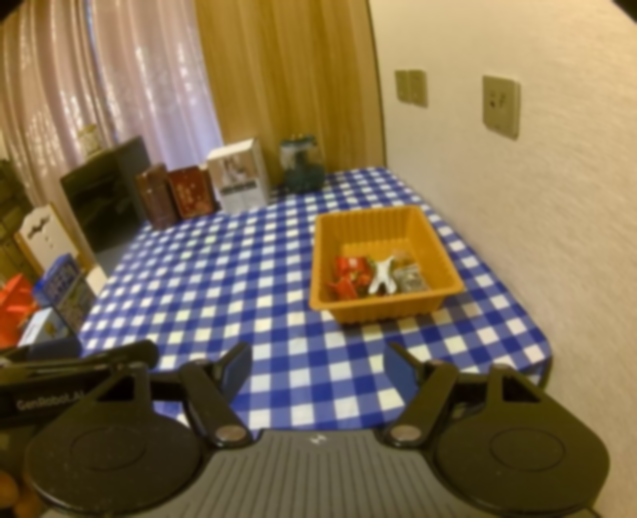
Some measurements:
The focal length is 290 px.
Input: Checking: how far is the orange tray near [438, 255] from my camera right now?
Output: 0.448 meters.
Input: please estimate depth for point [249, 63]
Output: 0.692 meters.
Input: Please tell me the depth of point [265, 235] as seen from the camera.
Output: 0.707 meters.
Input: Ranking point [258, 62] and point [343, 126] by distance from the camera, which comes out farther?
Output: Point [343, 126].
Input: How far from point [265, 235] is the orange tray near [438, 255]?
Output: 0.414 meters.
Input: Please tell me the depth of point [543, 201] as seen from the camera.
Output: 0.312 meters.
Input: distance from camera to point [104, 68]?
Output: 1.103 meters.
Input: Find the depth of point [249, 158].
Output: 0.739 meters.
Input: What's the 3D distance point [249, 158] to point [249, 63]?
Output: 0.309 meters.
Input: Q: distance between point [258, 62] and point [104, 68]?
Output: 1.319 meters.
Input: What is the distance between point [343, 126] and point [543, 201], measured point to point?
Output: 0.694 meters.
